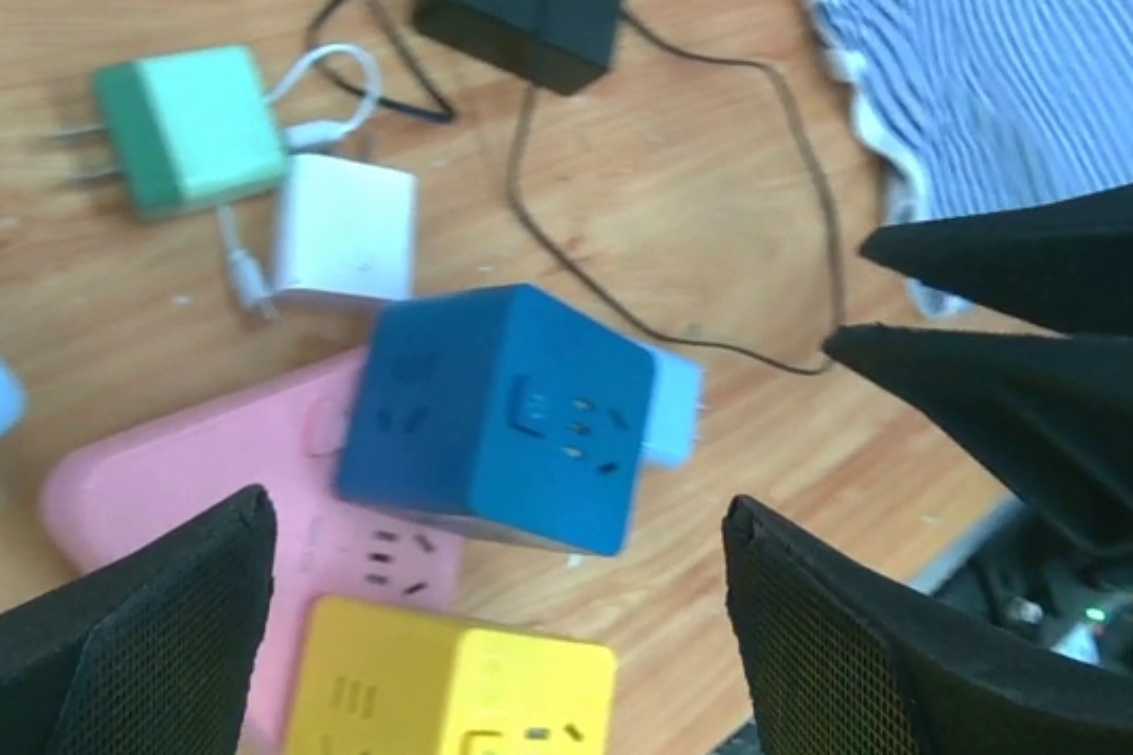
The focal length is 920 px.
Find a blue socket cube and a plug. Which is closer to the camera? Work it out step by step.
Blue socket cube: at (503, 391), depth ≈ 22.1 cm
Plug: at (192, 130), depth ≈ 25.5 cm
Comparison: 22.1 < 25.5
Closer: blue socket cube
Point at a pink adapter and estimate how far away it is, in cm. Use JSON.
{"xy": [134, 482], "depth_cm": 22.6}
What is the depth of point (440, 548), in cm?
27.6
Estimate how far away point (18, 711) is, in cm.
7.3
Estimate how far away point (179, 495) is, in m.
0.232
